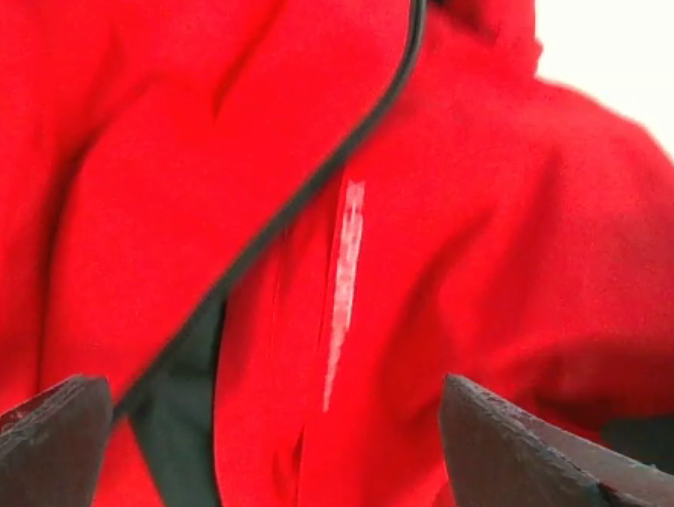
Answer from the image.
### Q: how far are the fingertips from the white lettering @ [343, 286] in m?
Approx. 0.113 m

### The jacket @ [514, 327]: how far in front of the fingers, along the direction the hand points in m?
Approx. 0.073 m

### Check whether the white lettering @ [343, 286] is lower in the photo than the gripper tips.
No

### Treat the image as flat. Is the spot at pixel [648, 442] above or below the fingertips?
Below

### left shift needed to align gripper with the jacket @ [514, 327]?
No

